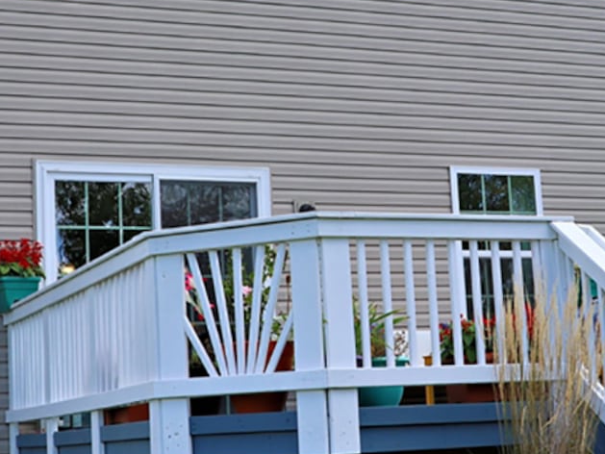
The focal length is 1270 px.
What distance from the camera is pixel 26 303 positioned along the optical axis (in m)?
7.98

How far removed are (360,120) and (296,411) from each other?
4.58 meters

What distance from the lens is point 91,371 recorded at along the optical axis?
6638mm

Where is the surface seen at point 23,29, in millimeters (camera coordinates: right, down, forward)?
(-2008, -1422, 9039)

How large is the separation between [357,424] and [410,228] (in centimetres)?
95

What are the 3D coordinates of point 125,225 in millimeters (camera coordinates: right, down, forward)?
(-1257, -12, 9004)

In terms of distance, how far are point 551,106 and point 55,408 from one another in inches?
211

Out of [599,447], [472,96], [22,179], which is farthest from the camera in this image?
[472,96]

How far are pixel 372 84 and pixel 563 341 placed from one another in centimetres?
515

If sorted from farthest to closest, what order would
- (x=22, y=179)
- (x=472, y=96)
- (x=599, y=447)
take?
(x=472, y=96)
(x=22, y=179)
(x=599, y=447)

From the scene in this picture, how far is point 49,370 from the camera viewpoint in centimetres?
754

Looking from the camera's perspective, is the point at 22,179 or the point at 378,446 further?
the point at 22,179

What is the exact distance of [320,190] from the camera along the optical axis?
9715 millimetres

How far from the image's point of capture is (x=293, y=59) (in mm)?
9874

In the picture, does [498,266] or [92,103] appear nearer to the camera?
[498,266]

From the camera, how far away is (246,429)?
5768 millimetres

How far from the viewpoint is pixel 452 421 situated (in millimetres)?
5986

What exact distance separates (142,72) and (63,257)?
5.00 feet

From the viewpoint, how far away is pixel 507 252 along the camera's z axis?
20.8ft

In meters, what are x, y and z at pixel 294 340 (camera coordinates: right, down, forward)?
(-0.04, 0.50, 5.71)

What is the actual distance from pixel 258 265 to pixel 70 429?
2.22m

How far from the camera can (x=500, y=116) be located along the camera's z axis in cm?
1056
